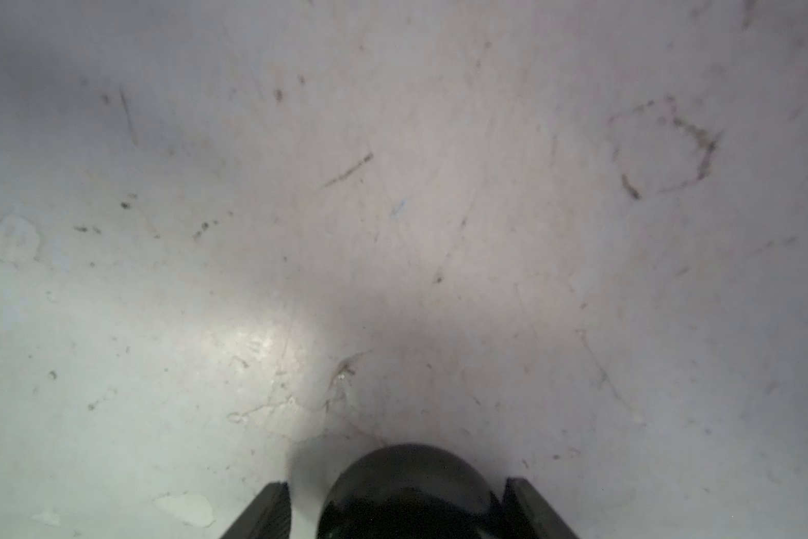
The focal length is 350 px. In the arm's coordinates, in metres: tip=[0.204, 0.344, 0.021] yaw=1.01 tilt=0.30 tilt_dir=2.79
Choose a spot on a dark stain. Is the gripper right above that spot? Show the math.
Dark stain: pixel (342, 177)
Where the gripper would land: (395, 500)
Gap right in the picture ≈ -0.013 m
Gap up in the picture ≈ 0.079 m
Picture right, in the arm's axes = (cos(yaw), sin(yaw)) = (cos(1.01), sin(1.01)) = (0.532, 0.847)
Picture up, in the arm's axes = (-sin(yaw), cos(yaw)) = (-0.847, 0.532)
Move = gap right × picture right + gap up × picture up = -0.013 × (0.532, 0.847) + 0.079 × (-0.847, 0.532) = (-0.074, 0.031) m
New position = tip + move = (0.204, 0.344) + (-0.074, 0.031) = (0.130, 0.375) m
Distance to move = √((-0.074)² + 0.031²) = 0.080 m
Lined up (within 0.02 m)? 0.080 ≥ 0.02, so no
